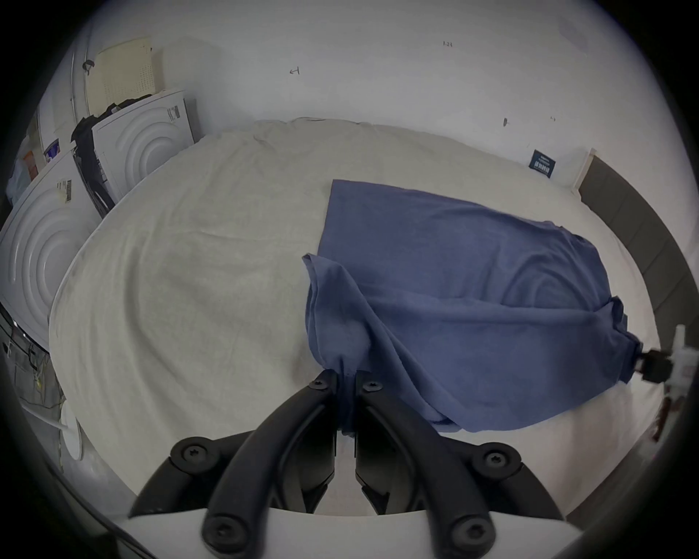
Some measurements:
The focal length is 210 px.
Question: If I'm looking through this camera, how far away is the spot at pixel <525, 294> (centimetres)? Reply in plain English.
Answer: Seen from the camera, the spot at pixel <525, 294> lies at a depth of 19.4 centimetres.

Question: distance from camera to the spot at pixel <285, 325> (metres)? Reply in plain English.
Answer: The distance between the lens and the spot at pixel <285, 325> is 0.176 metres.

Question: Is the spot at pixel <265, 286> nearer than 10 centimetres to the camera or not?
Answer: No

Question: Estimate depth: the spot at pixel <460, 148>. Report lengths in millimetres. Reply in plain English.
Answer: The spot at pixel <460, 148> appears at a camera distance of 602 millimetres.

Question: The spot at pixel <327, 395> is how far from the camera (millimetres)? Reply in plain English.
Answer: Seen from the camera, the spot at pixel <327, 395> lies at a depth of 81 millimetres.

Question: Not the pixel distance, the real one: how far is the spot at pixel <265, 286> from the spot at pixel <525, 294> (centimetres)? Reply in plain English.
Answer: The straight-line distance between the spot at pixel <265, 286> and the spot at pixel <525, 294> is 29.9 centimetres.

